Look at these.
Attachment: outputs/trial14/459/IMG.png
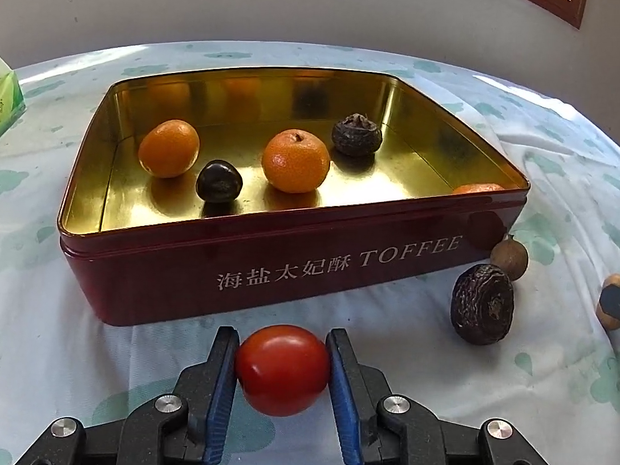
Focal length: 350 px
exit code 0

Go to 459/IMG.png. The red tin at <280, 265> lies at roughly 0.136 metres from the camera.
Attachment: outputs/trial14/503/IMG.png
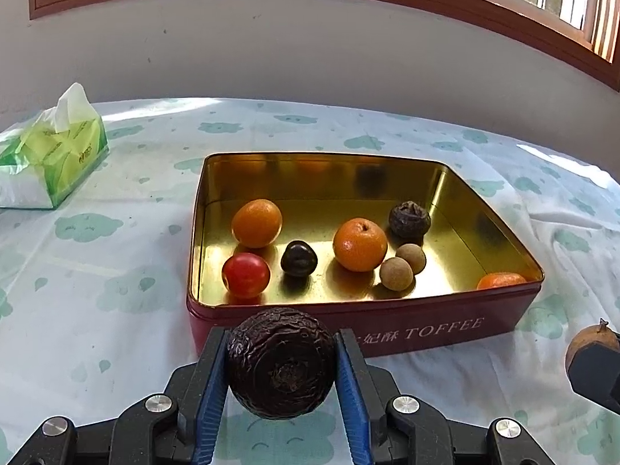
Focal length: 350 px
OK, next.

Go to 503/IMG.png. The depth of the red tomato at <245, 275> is 0.217 metres.
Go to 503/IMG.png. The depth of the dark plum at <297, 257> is 0.239 metres.
